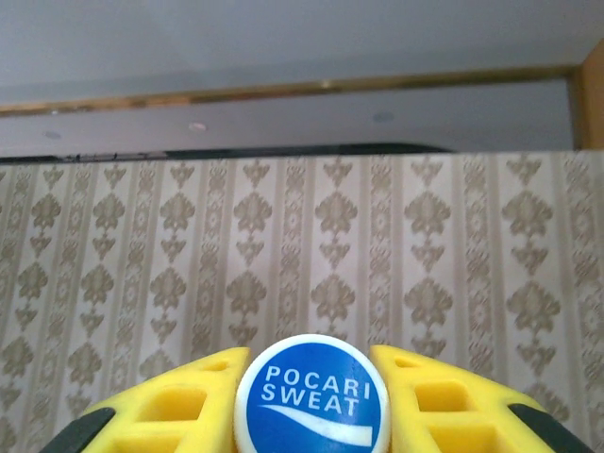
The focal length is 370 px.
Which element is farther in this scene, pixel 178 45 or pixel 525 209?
pixel 178 45

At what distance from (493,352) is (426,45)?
1.630 metres

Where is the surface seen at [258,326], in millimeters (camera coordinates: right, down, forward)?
(-74, 158, 584)

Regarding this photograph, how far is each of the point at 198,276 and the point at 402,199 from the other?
1.176 ft

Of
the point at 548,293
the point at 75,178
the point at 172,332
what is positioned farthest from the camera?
the point at 75,178

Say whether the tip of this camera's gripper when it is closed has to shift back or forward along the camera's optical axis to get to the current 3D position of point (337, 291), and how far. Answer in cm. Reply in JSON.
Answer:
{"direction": "forward", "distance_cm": 47.8}

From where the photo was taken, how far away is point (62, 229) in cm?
69.5

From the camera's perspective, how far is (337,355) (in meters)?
0.078

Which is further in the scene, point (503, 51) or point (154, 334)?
point (503, 51)

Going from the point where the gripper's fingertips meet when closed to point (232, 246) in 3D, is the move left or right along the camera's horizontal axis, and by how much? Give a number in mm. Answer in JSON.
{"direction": "left", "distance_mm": 122}

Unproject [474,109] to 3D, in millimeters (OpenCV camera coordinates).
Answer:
(976, -669, 2106)

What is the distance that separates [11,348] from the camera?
2.175 ft

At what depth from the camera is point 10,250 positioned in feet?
2.325

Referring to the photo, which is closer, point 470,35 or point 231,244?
point 231,244

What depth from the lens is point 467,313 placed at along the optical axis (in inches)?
20.78

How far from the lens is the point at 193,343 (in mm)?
598

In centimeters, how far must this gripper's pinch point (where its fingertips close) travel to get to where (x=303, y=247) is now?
50.3

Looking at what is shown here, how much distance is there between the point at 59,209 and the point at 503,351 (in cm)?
80.3

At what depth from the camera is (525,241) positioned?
1.745ft

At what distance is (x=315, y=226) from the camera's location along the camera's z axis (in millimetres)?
599

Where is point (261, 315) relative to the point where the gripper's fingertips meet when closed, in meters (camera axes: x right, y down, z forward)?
(-0.069, 0.107, 0.493)

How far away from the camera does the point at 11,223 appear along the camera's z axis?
0.722m

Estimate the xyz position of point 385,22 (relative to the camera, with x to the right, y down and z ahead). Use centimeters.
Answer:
(35.9, -90.5, 162.2)

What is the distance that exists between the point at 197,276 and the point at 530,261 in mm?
516

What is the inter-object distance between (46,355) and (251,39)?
62.21 inches

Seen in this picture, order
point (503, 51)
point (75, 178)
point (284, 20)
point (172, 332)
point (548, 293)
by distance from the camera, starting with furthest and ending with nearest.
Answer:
1. point (503, 51)
2. point (284, 20)
3. point (75, 178)
4. point (172, 332)
5. point (548, 293)

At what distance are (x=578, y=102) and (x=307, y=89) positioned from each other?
4.722 feet
